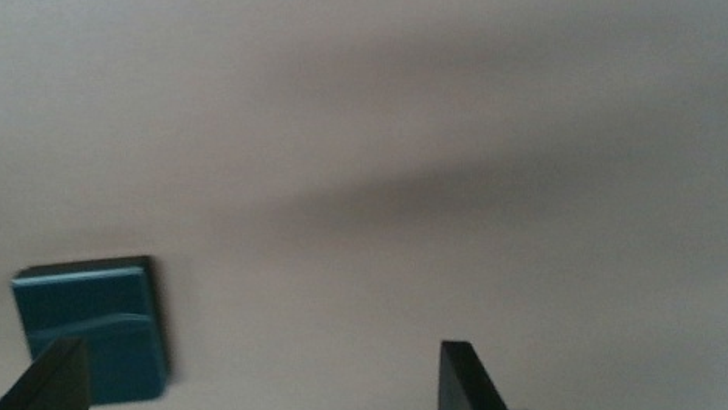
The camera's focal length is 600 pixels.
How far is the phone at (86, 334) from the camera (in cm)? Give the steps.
True size ≈ 7.4 cm
Edges: (28, 344), (160, 323)
Apparent size = sqrt((160 - 28)^2 + (344 - 323)^2) = 134 px
Depth = focal length * true size / apparent size = 600 * 7.4 / 134 = 33.1 cm
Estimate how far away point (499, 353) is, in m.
0.344
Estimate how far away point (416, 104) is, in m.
0.307
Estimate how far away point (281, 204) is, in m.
0.321
